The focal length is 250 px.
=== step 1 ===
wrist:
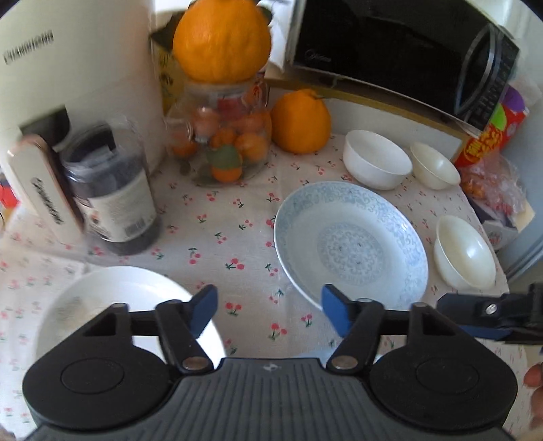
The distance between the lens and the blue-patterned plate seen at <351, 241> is 27 cm.
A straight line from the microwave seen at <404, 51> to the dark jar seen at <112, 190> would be 43 cm long.
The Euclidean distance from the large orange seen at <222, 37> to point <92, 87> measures 12 cm.
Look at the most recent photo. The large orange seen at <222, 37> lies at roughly 16 cm from the camera.
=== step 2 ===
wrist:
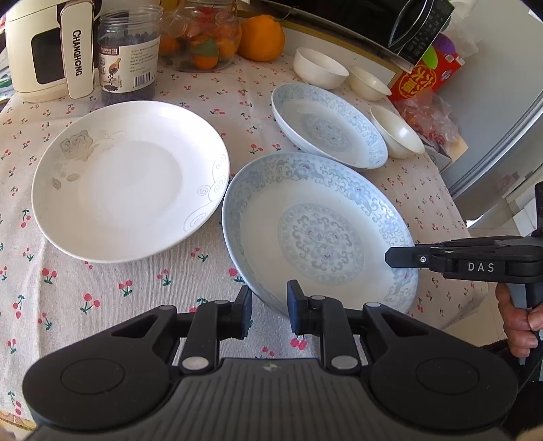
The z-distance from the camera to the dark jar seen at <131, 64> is 19 cm.
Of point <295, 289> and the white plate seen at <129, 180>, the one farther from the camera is the white plate seen at <129, 180>.
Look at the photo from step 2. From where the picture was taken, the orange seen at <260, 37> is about 34 cm away.
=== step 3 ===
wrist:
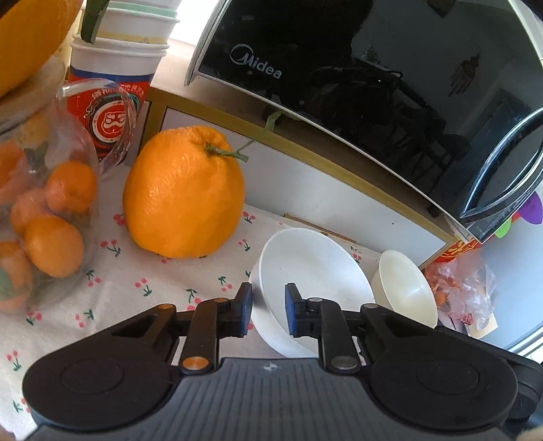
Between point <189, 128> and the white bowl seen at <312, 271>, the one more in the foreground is point <189, 128>.
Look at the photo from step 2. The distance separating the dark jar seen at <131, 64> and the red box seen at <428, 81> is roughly 92 cm.
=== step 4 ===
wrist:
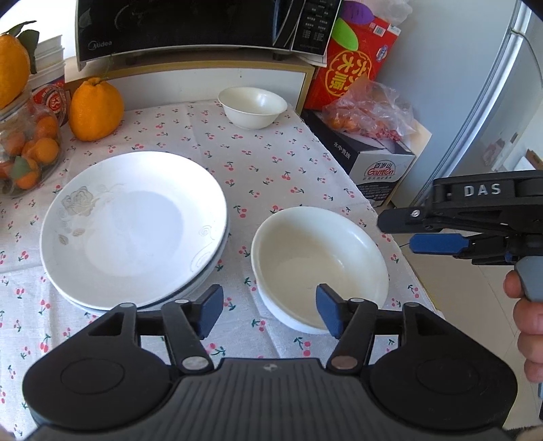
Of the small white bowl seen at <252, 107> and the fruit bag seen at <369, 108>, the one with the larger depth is the fruit bag.
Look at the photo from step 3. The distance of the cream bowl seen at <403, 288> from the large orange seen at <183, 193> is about 28 cm.
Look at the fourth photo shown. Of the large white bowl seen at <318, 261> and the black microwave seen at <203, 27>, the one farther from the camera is the black microwave.
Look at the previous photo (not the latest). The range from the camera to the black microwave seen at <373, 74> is 15 cm.
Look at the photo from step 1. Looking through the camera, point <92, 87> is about 15 cm away.
